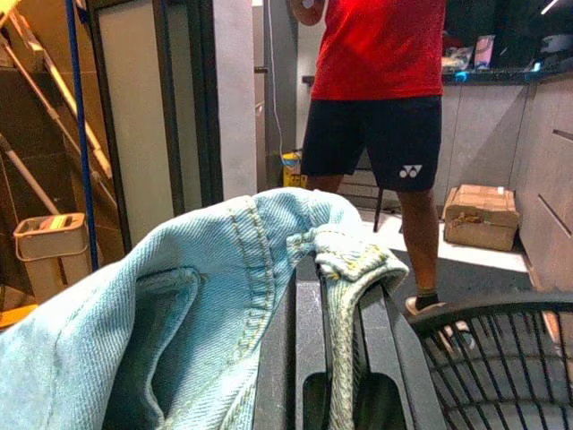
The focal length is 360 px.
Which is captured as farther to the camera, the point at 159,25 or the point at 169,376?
the point at 159,25

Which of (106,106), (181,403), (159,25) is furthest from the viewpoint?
(106,106)

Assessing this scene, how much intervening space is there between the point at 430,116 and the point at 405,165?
14.2 centimetres

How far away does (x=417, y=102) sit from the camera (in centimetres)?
96.8

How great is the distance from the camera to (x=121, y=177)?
44.13 inches

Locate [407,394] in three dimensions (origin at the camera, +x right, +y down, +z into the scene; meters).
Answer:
(0.022, 0.033, 0.066)

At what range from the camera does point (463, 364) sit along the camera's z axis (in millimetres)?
245

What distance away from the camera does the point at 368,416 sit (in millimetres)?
71

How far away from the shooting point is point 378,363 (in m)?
0.070

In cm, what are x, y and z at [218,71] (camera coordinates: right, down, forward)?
(-19.1, -39.8, 103.9)

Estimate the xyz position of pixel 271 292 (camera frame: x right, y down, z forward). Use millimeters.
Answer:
(-5, 26, 116)

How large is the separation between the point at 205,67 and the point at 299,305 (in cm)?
102.8

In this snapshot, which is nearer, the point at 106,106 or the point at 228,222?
the point at 228,222

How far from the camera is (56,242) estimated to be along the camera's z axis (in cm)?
115.6

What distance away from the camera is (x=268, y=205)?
11.6 cm

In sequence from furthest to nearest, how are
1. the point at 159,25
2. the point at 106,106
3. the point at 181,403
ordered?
1. the point at 106,106
2. the point at 159,25
3. the point at 181,403

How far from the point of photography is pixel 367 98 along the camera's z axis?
3.281 ft

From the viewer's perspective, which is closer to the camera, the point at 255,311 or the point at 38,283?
the point at 255,311

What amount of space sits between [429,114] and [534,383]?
0.861 m

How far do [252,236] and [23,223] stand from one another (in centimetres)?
136.8

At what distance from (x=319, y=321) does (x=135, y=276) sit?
0.183 ft

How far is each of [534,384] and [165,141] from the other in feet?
3.110

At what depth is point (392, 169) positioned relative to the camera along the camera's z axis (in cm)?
102.9
